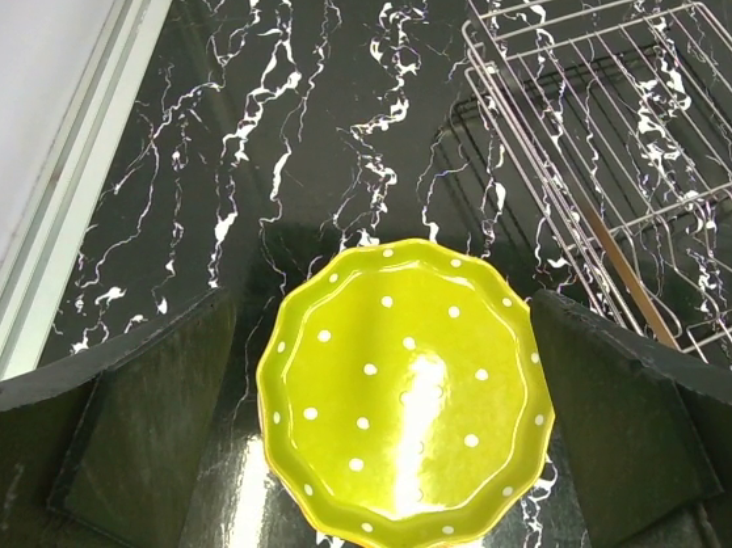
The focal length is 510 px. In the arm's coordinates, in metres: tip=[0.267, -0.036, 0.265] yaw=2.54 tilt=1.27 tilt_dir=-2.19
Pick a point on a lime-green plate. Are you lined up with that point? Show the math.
Lime-green plate: pixel (407, 413)
Spot straight below the gripper: (368, 390)
Offset right in the picture ≈ 0.025 m
Offset up in the picture ≈ -0.014 m
Picture right, in the arm's axes = (cos(yaw), sin(yaw)) = (cos(2.54), sin(2.54)) = (-0.824, 0.566)
Picture up, in the arm's axes = (-sin(yaw), cos(yaw)) = (-0.566, -0.824)
Move = offset right × picture right + offset up × picture up = 0.025 × (-0.824, 0.566) + (-0.014) × (-0.566, -0.824) = (-0.013, 0.026) m
Target = tip + move = (0.267, -0.036) + (-0.013, 0.026) = (0.254, -0.010) m
Length of the move = √((-0.013)² + 0.026²) = 0.029 m
Lined up (within 0.02 m)? 0.029 ≥ 0.02, so no
